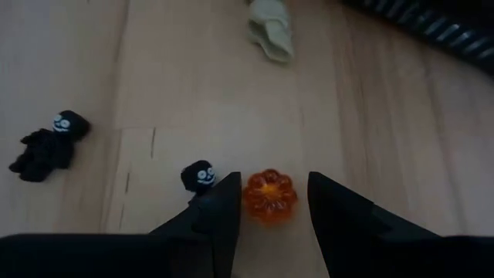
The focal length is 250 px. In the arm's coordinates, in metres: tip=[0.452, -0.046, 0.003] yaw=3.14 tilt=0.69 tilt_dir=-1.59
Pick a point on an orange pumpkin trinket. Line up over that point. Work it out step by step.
Orange pumpkin trinket: at (270, 194)
Spot straight below the gripper: (273, 183)
Gap right in the image ≈ -0.002 m
Gap up in the image ≈ -0.004 m
Image right, in the arm's axes = (cos(yaw), sin(yaw)) = (cos(3.14), sin(3.14)) = (-1.000, 0.002)
Image up, in the arm's axes = (-sin(yaw), cos(yaw)) = (-0.002, -1.000)
Move = gap right × image right + gap up × image up = -0.002 × (-1.000, 0.002) + (-0.004) × (-0.002, -1.000) = (0.002, 0.004) m
Target = tip + move = (0.452, -0.046) + (0.002, 0.004) = (0.454, -0.042) m
Length of the move = √(0.002² + 0.004²) = 0.004 m
Lined up to begin with (within 0.02 m)? 0.004 < 0.02, so yes
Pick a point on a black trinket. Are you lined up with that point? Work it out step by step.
Black trinket: at (199, 176)
Spot straight below the gripper: (273, 183)
Gap right in the image ≈ -0.032 m
Gap up in the image ≈ 0.002 m
Image right, in the arm's axes = (cos(yaw), sin(yaw)) = (cos(3.14), sin(3.14)) = (-1.000, 0.002)
Image up, in the arm's axes = (-sin(yaw), cos(yaw)) = (-0.002, -1.000)
Move = gap right × image right + gap up × image up = -0.032 × (-1.000, 0.002) + 0.002 × (-0.002, -1.000) = (0.032, -0.002) m
Target = tip + move = (0.452, -0.046) + (0.032, -0.002) = (0.484, -0.048) m
Length of the move = √(0.032² + (-0.002)²) = 0.032 m
Lined up (within 0.02 m)? 0.032 ≥ 0.02, so no
